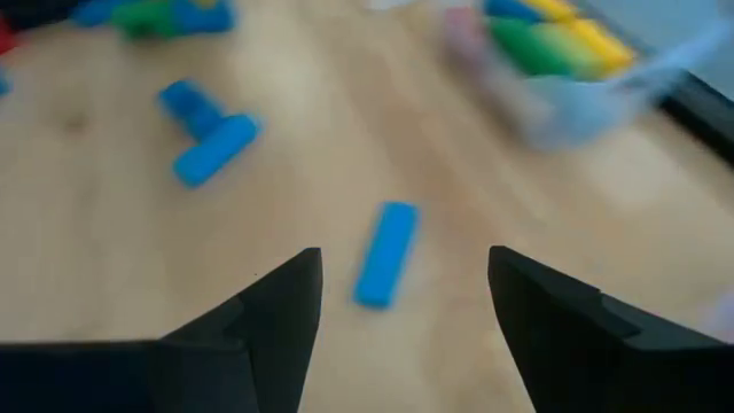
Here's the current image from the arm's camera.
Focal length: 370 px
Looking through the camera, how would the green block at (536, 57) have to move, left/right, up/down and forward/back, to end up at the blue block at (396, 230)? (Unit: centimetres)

Left: 11.2 centimetres; down: 13.3 centimetres; back: 2.3 centimetres

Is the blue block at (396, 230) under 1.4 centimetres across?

No

